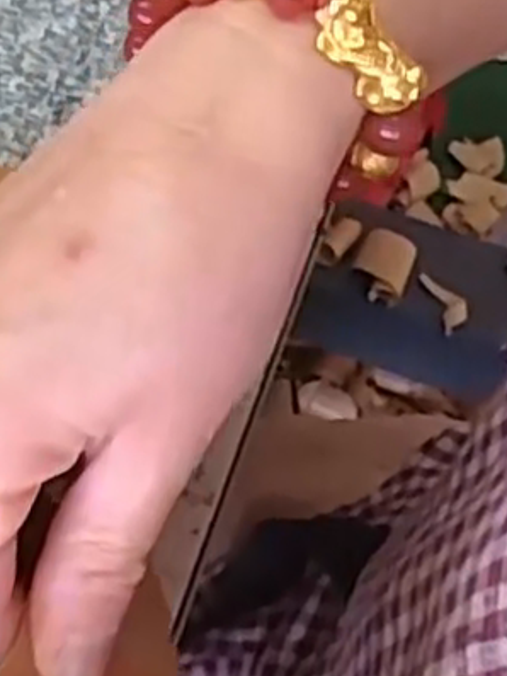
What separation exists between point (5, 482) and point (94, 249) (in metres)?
0.04

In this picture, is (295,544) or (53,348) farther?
(295,544)

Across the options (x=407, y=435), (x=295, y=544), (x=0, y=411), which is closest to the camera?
(x=0, y=411)

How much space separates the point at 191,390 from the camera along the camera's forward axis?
7.75 inches

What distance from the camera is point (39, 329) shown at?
0.18 meters

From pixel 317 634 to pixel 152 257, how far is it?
0.776ft

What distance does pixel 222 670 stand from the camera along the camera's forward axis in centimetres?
41.6

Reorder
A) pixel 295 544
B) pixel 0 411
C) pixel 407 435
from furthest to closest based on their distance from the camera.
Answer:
pixel 407 435 > pixel 295 544 > pixel 0 411

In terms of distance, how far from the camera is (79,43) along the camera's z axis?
0.35m

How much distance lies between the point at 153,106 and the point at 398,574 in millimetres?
139

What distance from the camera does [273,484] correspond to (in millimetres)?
453

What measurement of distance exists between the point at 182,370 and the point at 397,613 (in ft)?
0.35

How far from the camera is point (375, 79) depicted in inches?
8.04

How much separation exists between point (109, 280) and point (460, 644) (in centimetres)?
9.9

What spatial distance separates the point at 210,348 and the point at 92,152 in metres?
0.04

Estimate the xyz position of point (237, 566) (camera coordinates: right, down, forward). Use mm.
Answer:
(-7, 84, 435)

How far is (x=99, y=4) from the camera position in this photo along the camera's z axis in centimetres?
36.0

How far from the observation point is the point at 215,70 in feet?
0.65

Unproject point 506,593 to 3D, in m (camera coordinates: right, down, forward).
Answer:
(0.045, 0.045, 0.218)

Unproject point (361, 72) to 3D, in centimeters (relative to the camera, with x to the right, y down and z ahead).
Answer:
(2.0, -4.9, 20.4)

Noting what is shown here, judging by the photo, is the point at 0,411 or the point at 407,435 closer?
the point at 0,411

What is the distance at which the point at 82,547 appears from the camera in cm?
21.2
